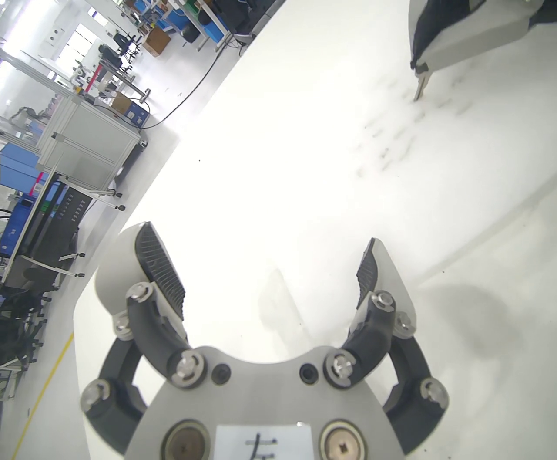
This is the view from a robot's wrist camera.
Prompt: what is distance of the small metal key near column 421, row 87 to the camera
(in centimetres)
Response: 15.4 cm

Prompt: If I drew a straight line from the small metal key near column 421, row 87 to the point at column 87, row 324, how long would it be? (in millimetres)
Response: 569 mm

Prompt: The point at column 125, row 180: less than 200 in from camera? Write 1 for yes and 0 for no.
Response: 1

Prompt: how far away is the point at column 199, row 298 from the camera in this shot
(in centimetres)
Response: 22.9 cm

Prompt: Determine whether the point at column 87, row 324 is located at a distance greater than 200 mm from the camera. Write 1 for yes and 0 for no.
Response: 1

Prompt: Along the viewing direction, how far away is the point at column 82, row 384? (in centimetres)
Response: 31.0 cm

